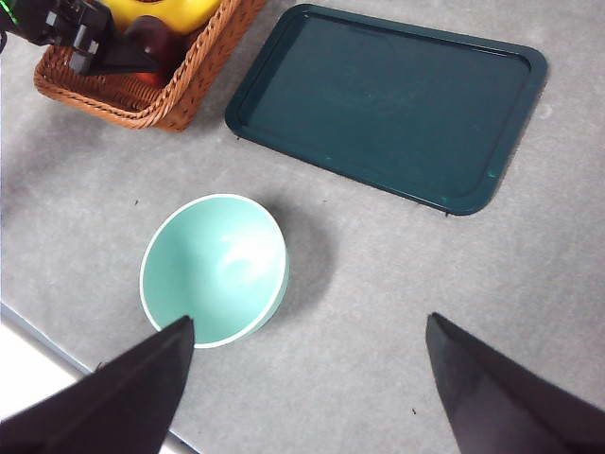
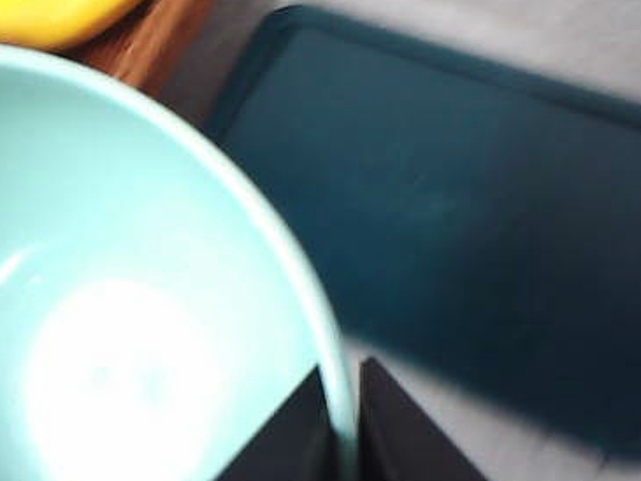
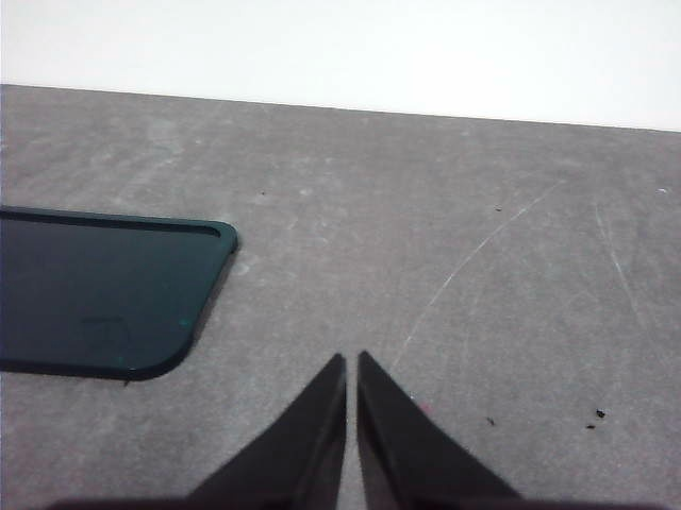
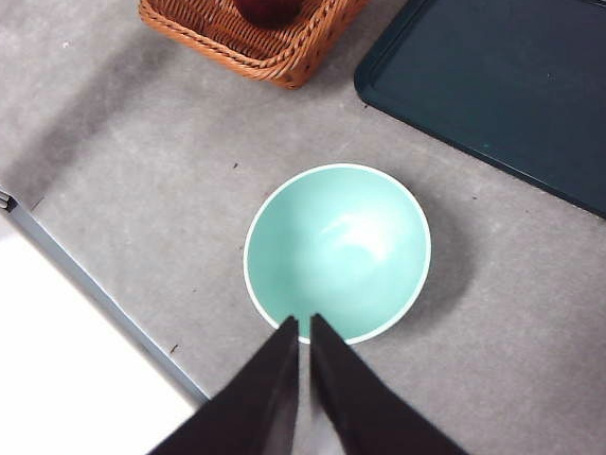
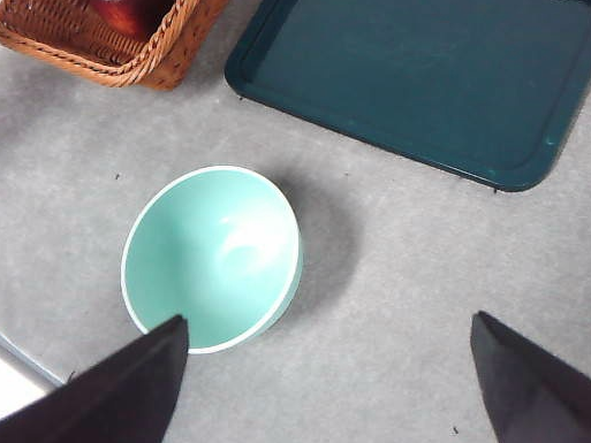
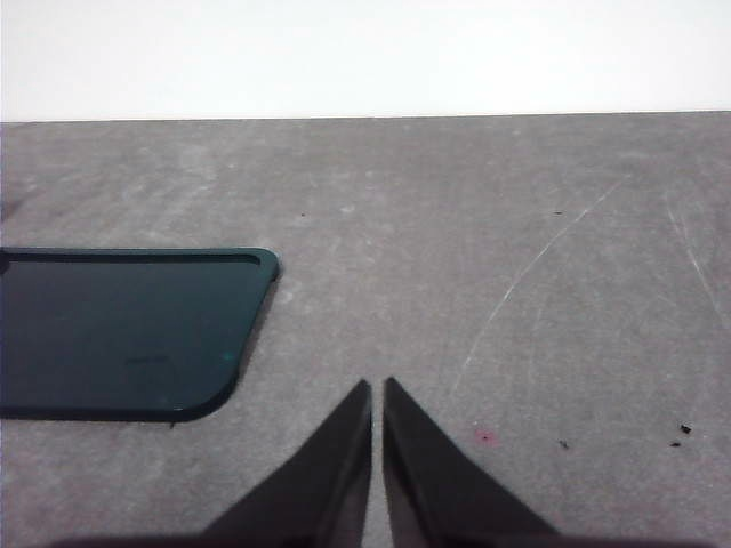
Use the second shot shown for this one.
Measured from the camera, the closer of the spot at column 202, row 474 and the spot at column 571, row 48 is the spot at column 202, row 474.
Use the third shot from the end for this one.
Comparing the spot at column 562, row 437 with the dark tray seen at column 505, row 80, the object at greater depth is the dark tray seen at column 505, row 80.
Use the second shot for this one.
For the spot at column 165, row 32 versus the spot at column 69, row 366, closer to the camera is the spot at column 69, row 366.
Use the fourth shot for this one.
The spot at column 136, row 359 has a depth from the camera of 0.377 meters.
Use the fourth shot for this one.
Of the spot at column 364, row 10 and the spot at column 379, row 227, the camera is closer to the spot at column 379, row 227.
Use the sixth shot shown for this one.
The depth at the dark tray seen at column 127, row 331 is 0.323 meters.
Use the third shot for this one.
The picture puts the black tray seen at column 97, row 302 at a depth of 0.307 meters.
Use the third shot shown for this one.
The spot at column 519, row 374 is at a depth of 0.282 meters.
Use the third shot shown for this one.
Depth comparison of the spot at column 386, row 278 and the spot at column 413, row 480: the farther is the spot at column 386, row 278.
